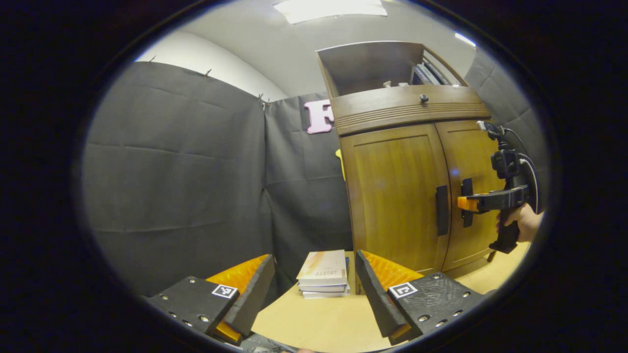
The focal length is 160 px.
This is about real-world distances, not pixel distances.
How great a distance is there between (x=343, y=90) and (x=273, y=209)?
3.327 feet

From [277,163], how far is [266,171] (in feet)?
0.336

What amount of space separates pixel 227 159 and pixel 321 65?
76.5 cm

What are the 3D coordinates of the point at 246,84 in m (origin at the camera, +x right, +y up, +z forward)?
(-0.829, 1.332, 1.480)

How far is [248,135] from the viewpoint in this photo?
1.017 meters

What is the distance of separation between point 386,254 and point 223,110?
1.232 m

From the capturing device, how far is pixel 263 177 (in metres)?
1.061

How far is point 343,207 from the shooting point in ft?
3.180

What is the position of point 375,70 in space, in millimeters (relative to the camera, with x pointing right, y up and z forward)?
(370, 735, 667)

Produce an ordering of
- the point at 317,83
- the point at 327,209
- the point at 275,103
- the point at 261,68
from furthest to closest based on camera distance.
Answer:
the point at 317,83
the point at 261,68
the point at 275,103
the point at 327,209

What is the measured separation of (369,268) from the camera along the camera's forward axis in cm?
10.5

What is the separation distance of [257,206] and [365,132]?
2.614 feet

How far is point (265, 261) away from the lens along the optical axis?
12.9 cm

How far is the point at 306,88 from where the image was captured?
244.5 centimetres

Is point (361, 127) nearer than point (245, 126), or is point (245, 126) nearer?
point (361, 127)

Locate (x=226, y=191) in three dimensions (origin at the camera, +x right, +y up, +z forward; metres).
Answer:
(-0.478, -0.077, 0.771)

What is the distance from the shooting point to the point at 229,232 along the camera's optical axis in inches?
28.08

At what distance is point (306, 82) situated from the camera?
227.2cm

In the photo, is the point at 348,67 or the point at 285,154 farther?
the point at 285,154

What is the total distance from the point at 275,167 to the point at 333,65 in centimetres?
85.5

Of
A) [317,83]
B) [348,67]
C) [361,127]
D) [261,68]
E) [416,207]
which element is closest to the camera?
[416,207]

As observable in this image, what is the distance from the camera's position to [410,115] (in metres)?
0.357
